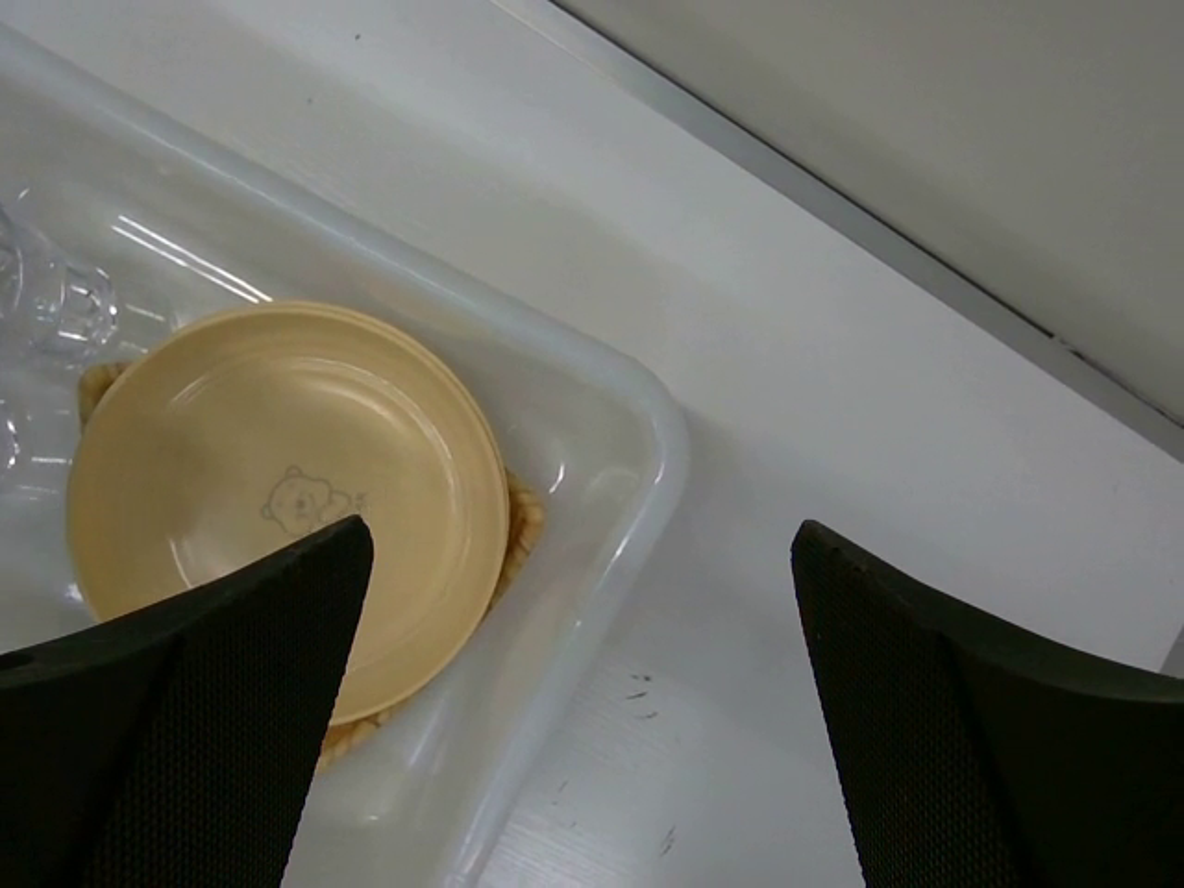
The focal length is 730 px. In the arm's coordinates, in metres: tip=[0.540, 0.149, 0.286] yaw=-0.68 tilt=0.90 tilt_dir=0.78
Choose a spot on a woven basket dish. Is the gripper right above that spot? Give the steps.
Woven basket dish: pixel (522, 533)
Going straight down, the gripper lands at: (535, 485)
Offset right in the image ≈ -0.007 m
Offset up in the image ≈ -0.023 m
Image right, in the arm's axes = (cos(yaw), sin(yaw)) = (cos(-0.68), sin(-0.68)) = (0.778, -0.629)
Image up, in the arm's axes = (-sin(yaw), cos(yaw)) = (0.629, 0.778)
Move = offset right × image right + offset up × image up = -0.007 × (0.778, -0.629) + (-0.023) × (0.629, 0.778) = (-0.020, -0.013) m
Target = tip + move = (0.540, 0.149) + (-0.020, -0.013) = (0.520, 0.136) m
Length of the move = √((-0.020)² + (-0.013)²) = 0.024 m
Lined up (within 0.02 m)? 0.024 ≥ 0.02, so no
